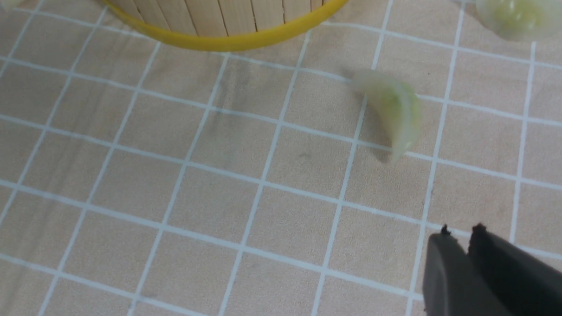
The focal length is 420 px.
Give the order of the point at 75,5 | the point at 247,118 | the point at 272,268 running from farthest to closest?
the point at 75,5, the point at 247,118, the point at 272,268

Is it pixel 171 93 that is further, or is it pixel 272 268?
pixel 171 93

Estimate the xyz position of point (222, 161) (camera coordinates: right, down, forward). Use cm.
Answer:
(-3.7, 0.2, 26.9)

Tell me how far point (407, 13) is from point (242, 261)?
0.20 meters

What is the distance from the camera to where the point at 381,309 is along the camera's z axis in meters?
0.23

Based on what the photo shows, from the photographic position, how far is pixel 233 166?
0.877 ft

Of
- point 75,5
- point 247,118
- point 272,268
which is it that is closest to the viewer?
point 272,268

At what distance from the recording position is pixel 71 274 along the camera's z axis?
251mm

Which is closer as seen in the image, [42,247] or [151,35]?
[42,247]

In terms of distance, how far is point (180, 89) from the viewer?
0.29m

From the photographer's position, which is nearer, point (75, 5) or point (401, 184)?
point (401, 184)

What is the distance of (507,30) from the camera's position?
0.924ft

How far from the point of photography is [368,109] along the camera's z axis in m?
0.27

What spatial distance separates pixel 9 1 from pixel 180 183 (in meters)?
0.21

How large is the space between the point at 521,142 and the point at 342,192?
0.374 ft

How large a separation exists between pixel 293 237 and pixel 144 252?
0.09 m

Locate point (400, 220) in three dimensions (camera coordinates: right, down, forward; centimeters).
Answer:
(7.0, 3.7, 24.7)

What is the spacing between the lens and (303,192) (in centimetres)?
25.8

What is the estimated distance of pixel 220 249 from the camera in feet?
0.82

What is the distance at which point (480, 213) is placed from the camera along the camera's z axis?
0.24 metres

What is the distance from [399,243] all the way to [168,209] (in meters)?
0.14

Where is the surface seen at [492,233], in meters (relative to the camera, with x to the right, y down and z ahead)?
(0.120, 0.043, 0.239)

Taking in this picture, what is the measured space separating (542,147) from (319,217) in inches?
5.61
